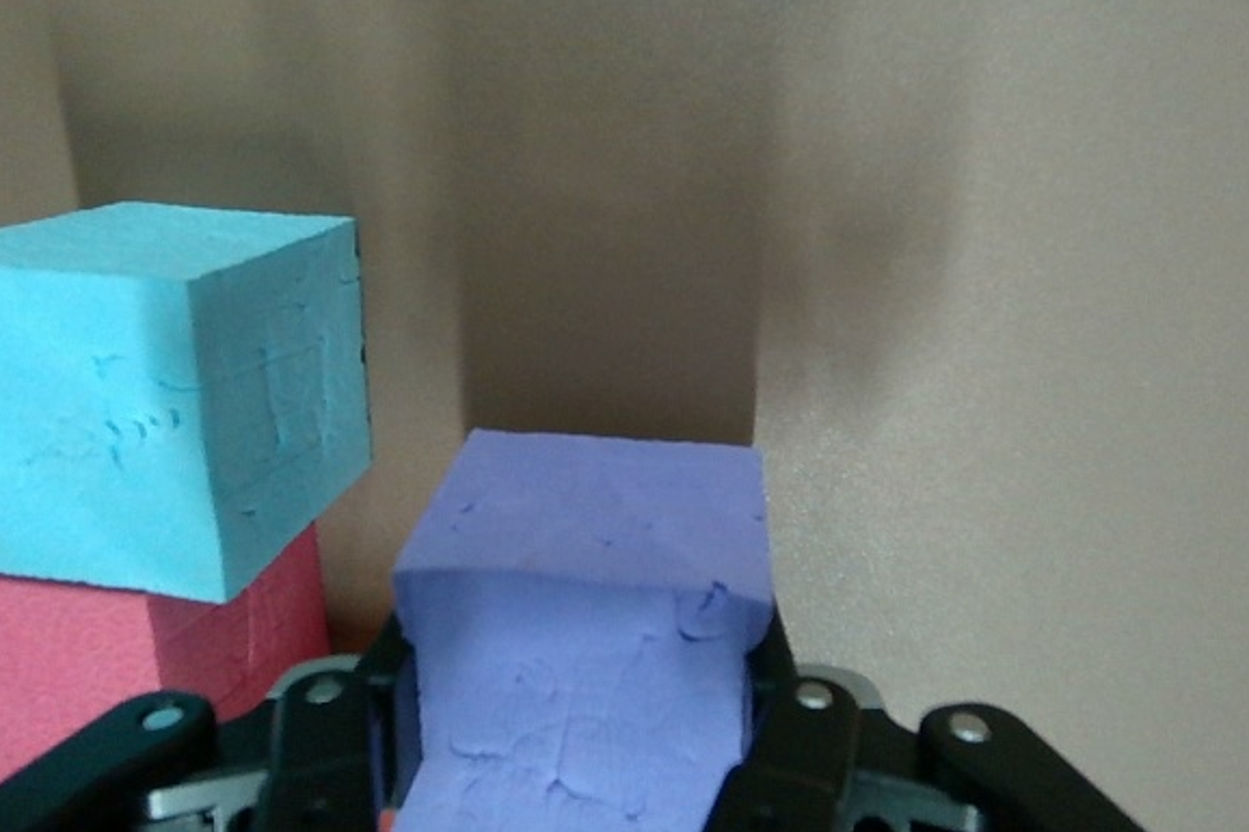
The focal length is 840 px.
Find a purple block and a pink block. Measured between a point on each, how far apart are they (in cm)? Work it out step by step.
Purple block: pixel (582, 580), depth: about 12.9 cm
Pink block: pixel (44, 655), depth: about 15.9 cm
Gap in the image plane: about 10.8 cm
Depth gap = 15.9 - 12.9 = 3.0 cm
Total distance = sqrt(gap in the image plane^2 + depth gap^2) = sqrt(10.8^2 + 3.0^2) = 11.2 cm
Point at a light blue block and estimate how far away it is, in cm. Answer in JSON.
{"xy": [158, 392], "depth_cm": 13.9}
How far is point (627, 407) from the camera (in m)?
0.19
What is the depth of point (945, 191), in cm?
16.9
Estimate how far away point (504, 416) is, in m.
0.20
